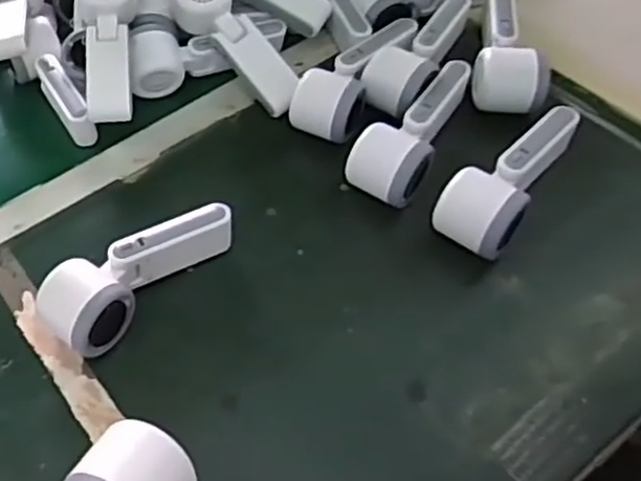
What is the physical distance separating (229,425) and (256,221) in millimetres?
182

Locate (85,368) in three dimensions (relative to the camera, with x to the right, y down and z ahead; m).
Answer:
(-0.176, 0.096, 0.523)

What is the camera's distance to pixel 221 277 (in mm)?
581

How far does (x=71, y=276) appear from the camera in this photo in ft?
1.679

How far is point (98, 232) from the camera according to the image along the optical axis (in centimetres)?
59.3

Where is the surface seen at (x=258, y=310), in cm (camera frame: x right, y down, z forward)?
(-5.1, 5.5, 57.2)

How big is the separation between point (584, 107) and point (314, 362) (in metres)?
0.353

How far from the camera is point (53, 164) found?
0.674 m

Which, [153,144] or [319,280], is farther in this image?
[153,144]

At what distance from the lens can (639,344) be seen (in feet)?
1.877

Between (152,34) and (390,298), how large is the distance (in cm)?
33.4

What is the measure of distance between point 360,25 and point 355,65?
6.3 cm

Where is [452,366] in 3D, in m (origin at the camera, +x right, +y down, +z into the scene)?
(0.090, 0.088, 0.549)

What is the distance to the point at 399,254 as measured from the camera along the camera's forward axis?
60.6 cm

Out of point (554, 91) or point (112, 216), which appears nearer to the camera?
point (112, 216)

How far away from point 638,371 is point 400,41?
340 mm

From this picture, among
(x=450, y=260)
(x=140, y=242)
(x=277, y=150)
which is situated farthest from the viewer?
(x=277, y=150)

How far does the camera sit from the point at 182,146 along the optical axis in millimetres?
655

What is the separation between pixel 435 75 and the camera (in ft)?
2.190

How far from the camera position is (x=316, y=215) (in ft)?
2.073

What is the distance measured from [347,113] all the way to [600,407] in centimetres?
28.9

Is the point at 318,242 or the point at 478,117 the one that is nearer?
the point at 318,242

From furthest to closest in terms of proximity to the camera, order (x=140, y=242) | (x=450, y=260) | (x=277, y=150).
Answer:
(x=277, y=150), (x=450, y=260), (x=140, y=242)
